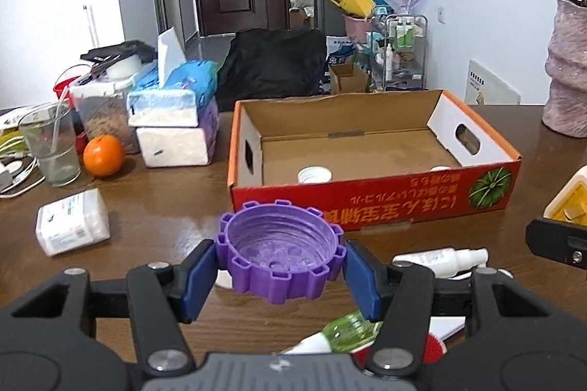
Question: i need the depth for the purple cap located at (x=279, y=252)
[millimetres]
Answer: 155 millimetres.

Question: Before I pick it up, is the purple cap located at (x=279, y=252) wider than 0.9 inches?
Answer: Yes.

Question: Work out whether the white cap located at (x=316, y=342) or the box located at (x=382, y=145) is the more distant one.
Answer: The box.

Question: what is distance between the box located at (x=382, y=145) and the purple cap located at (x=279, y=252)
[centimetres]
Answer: 43.8 centimetres.

